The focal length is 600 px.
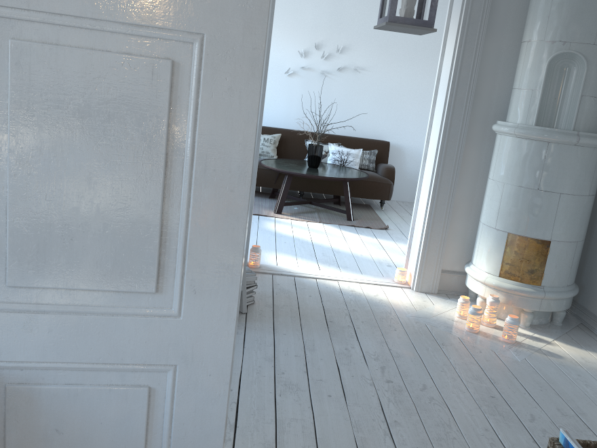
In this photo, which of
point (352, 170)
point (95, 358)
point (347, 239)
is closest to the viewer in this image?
point (95, 358)

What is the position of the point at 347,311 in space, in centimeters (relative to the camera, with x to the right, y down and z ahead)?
(33, 59, 400)

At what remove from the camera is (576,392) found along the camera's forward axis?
128 inches

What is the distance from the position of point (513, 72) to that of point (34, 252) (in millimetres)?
3898

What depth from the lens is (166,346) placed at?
1.33 metres

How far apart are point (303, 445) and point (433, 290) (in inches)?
95.7

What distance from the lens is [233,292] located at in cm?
134

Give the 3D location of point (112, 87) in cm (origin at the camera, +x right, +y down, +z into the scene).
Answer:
(-37, -27, 118)

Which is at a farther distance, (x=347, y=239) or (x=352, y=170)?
(x=352, y=170)

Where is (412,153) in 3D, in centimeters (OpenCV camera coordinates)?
(159, -98, 844)

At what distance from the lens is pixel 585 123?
3.85 metres

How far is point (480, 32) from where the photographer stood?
4201mm

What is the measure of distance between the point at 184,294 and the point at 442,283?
362 centimetres

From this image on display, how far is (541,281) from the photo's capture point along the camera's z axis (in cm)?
402

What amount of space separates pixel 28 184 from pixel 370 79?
739cm

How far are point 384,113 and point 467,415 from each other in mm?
5967

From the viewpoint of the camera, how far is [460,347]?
143 inches

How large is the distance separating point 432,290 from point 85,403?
11.9 feet

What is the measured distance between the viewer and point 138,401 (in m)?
1.35

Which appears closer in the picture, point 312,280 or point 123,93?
point 123,93

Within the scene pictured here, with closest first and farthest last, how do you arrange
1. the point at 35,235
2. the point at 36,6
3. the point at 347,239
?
the point at 36,6, the point at 35,235, the point at 347,239

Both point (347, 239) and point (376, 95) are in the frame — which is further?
point (376, 95)

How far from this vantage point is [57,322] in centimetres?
127
